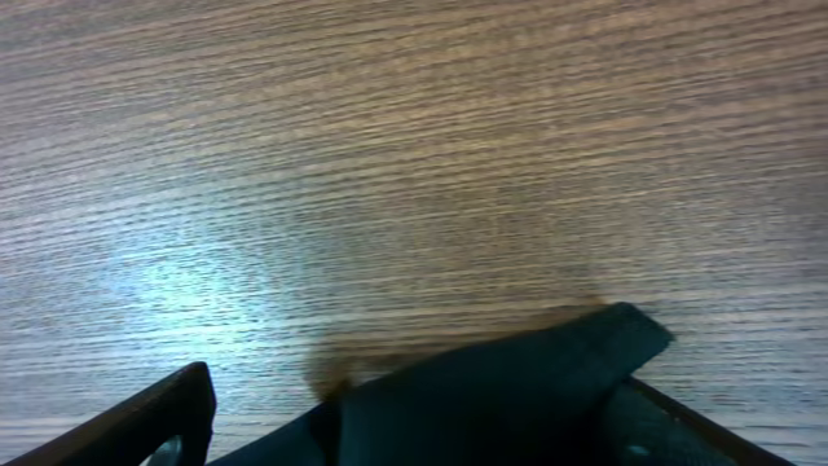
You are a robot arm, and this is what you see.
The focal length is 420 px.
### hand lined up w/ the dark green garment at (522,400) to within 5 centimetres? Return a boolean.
True

